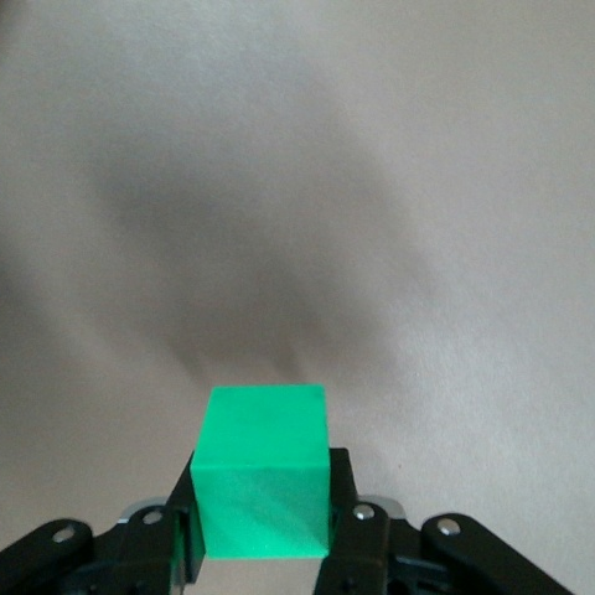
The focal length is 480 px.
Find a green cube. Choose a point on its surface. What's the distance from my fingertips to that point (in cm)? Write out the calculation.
Where the fingertips would meet: at (270, 474), depth ≈ 16.4 cm
Green cube: at (262, 455), depth ≈ 12.5 cm
Ahead = object depth - fingertip depth = 12.5 - 16.4 = -3.9 cm
Right of the fingertips ≈ 0.0 cm
Down from the fingertips ≈ -1.9 cm
Total distance = √(ahead² + right² + down²) = √((-3.9)² + 0.0² + (-1.9)²) = 4.3 cm
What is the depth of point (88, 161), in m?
0.215
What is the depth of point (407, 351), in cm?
20.8
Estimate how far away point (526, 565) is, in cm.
9.5
